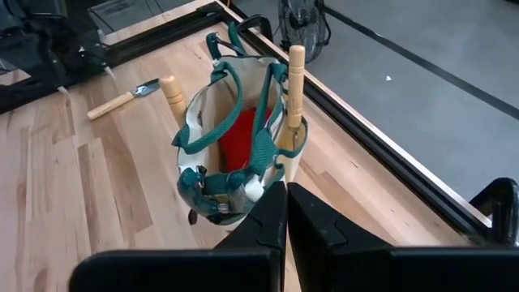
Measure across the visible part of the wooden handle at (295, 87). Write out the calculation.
True span ≈ 9.2 cm
Endpoints: (295, 127), (297, 45)
Span in the image = √((297 − 295)² + (127 − 45)²) = 82 px
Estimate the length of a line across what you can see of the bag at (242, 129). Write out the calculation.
True span ≈ 13.5 cm
Endpoints: (186, 111), (303, 149)
Span in the image = √((303 − 186)² + (149 − 111)²) = 123 px
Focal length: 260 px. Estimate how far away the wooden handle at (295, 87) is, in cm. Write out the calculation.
Depth = focal length × true span / span in the image = 260 × 9.2 / 82 = 29.2 cm
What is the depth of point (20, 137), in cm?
52.4
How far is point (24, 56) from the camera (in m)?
0.394
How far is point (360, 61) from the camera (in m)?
1.848
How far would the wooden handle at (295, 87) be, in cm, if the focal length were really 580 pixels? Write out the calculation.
Depth = focal length × true span / span in the image = 580 × 9.2 / 82 = 65.1 cm
